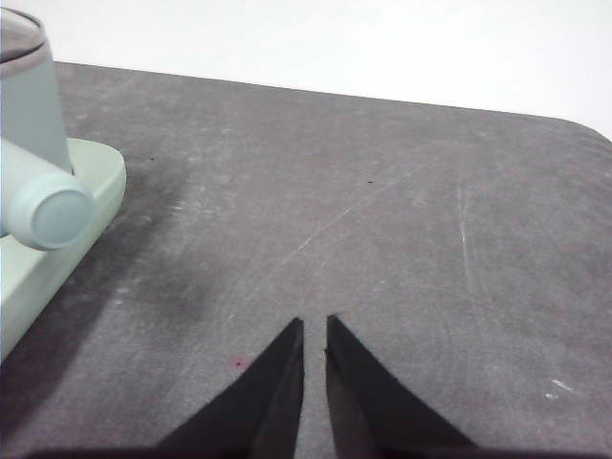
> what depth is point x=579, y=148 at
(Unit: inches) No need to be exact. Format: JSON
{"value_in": 24}
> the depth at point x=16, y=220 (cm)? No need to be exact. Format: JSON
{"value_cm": 15}
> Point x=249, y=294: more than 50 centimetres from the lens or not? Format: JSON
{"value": false}
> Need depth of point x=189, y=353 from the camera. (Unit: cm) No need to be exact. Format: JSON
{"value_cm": 25}
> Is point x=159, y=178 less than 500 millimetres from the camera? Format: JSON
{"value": true}
